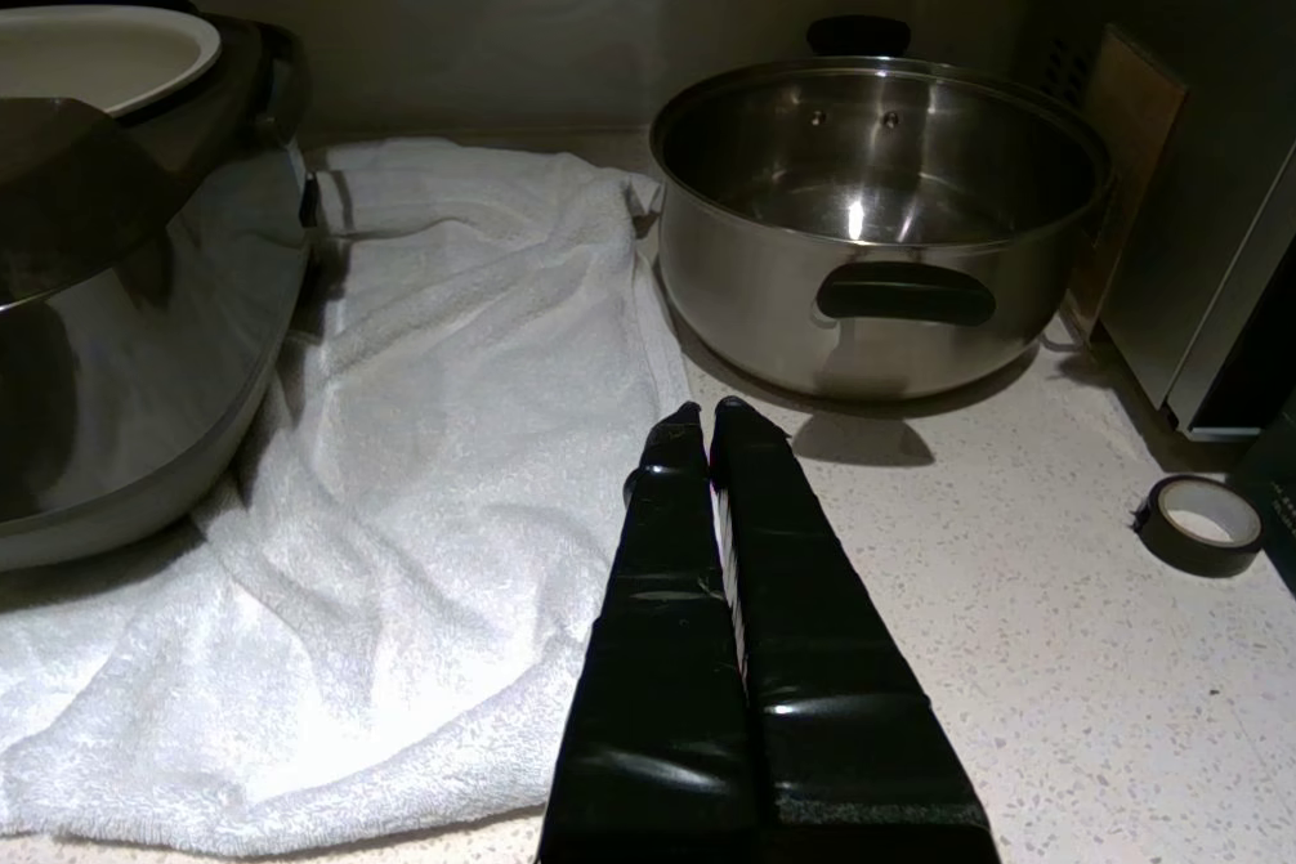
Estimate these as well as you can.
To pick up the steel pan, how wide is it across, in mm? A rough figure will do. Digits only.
218
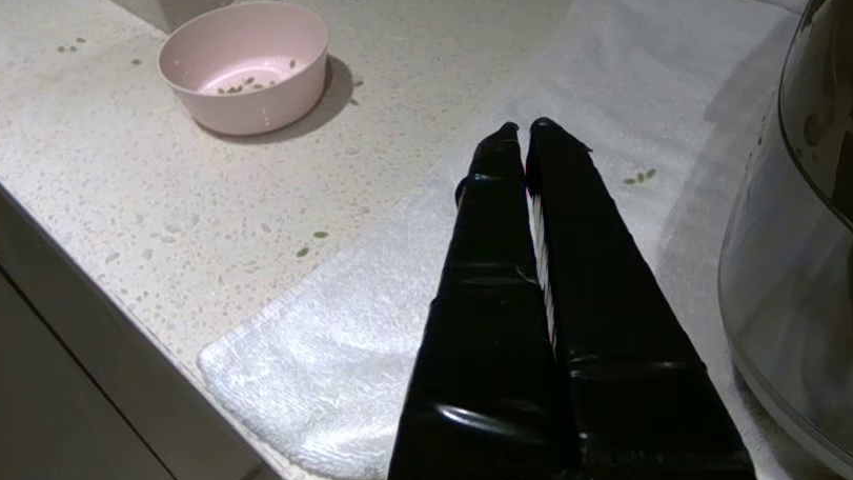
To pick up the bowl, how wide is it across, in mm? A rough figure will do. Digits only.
120
